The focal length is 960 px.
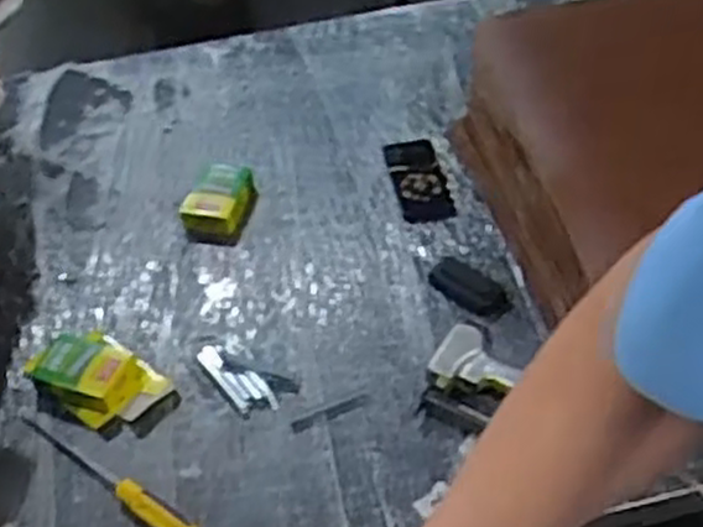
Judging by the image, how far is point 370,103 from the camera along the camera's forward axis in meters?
1.56

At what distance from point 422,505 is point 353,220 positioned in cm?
46.6

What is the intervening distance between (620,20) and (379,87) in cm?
39.9

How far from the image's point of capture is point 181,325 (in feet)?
4.17

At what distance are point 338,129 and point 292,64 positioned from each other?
0.614 feet

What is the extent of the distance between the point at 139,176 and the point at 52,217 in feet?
0.47

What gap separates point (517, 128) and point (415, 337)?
1.042ft

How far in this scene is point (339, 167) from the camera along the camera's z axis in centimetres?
144.8

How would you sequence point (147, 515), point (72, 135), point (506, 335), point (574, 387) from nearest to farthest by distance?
point (574, 387) → point (147, 515) → point (506, 335) → point (72, 135)

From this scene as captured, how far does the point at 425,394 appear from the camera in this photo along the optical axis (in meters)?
1.13

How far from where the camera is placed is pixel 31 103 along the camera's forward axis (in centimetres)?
159.6

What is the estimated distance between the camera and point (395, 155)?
1.46 meters

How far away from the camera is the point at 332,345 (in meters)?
1.23

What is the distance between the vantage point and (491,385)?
114.3cm

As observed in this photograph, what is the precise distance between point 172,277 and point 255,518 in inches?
15.74

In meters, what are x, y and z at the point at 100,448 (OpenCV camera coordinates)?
(-0.296, 0.219, 1.133)

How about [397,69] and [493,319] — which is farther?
[397,69]

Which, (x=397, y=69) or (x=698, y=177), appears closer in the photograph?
(x=698, y=177)

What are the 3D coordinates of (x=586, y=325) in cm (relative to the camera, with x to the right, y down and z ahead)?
(11.7, 3.1, 47.3)

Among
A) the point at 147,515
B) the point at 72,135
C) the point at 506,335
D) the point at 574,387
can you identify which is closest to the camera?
the point at 574,387

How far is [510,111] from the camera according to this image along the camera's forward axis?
4.244ft

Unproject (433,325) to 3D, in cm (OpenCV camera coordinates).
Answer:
(10.6, 8.1, 122.9)
